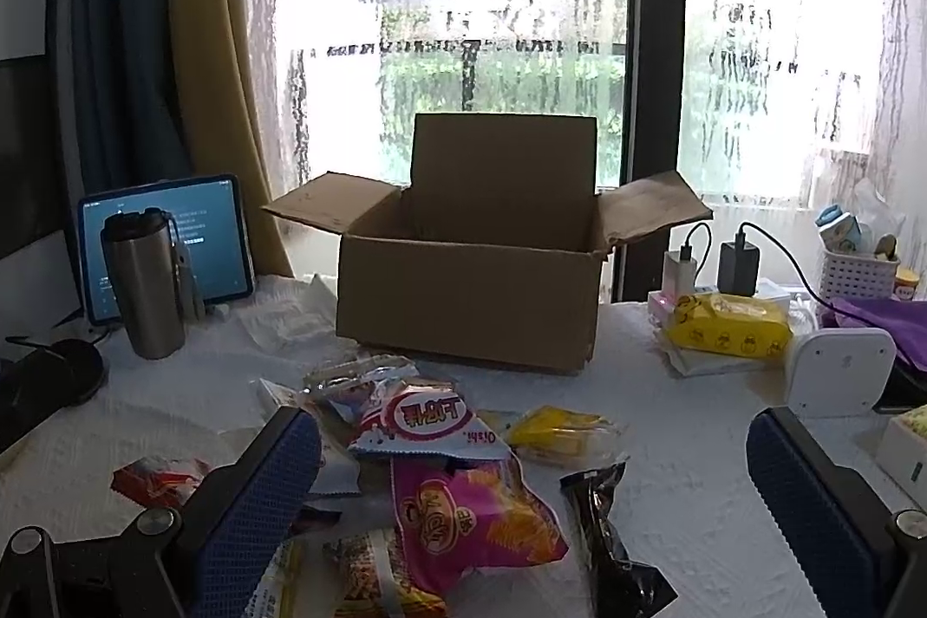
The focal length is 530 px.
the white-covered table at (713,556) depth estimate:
31.3 cm
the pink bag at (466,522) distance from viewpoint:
29.0 cm
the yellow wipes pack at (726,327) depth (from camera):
52.1 cm
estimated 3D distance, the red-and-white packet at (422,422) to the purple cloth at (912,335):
50.3 cm
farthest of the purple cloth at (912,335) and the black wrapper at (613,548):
the purple cloth
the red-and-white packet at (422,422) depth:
35.0 cm
